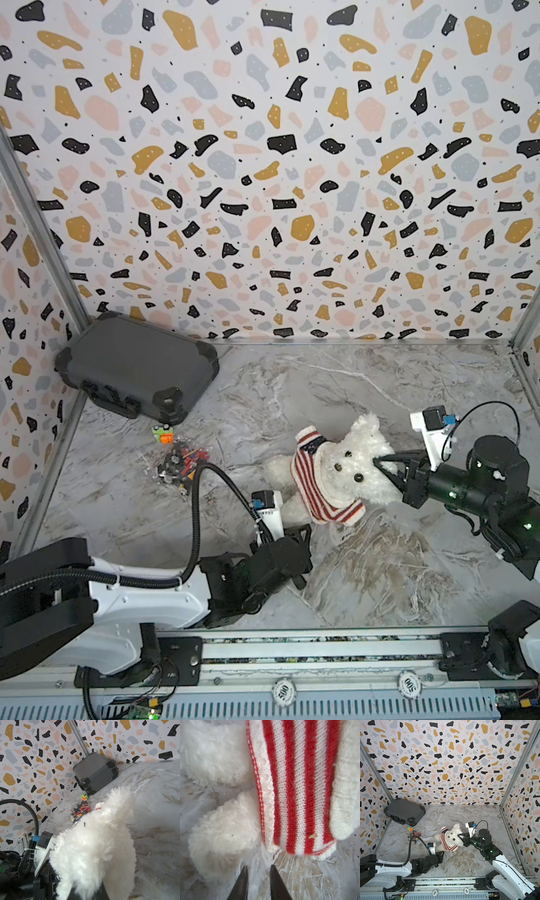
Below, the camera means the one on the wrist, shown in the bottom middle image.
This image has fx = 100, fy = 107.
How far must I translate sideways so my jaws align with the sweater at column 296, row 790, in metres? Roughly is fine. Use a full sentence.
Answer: The left/right gap between the gripper fingers and the sweater at column 296, row 790 measures 0.03 metres to the right.
